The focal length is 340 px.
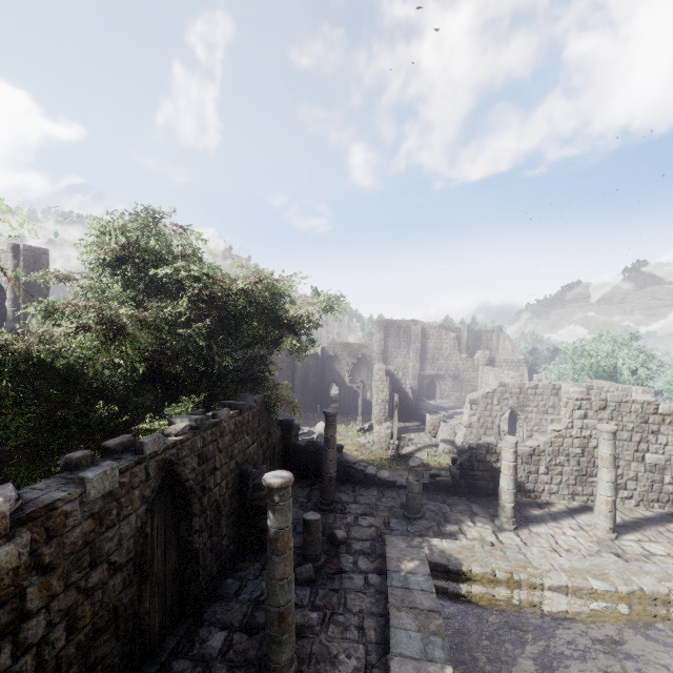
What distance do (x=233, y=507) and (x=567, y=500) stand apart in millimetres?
14216

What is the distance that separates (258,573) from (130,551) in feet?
16.7

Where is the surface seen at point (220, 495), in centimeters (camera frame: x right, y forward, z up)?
(-326, 944, -447)

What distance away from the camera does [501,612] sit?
9062 mm

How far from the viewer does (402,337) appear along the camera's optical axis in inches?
1853

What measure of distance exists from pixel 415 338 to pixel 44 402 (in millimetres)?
41628

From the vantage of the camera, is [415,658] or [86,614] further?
[415,658]

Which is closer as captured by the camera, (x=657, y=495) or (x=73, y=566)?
(x=73, y=566)

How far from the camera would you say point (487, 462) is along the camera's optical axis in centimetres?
1522

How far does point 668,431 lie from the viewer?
47.2ft

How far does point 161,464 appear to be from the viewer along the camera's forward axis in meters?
6.91

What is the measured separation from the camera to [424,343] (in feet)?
153

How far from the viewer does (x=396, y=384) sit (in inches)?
1468

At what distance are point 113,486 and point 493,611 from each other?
32.5ft

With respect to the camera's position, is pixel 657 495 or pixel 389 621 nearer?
pixel 389 621

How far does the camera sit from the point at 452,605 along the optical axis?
9211 mm

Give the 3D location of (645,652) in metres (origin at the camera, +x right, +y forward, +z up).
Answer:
(7.32, 7.98, -7.50)

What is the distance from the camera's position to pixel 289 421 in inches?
632

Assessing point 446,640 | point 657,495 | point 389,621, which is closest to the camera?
point 446,640

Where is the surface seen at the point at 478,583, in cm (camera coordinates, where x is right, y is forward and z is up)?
(415, 981, -719)

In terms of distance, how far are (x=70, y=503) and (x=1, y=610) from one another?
122 cm

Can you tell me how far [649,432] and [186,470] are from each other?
18250 mm

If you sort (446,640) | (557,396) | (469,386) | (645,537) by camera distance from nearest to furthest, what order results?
(446,640)
(645,537)
(557,396)
(469,386)
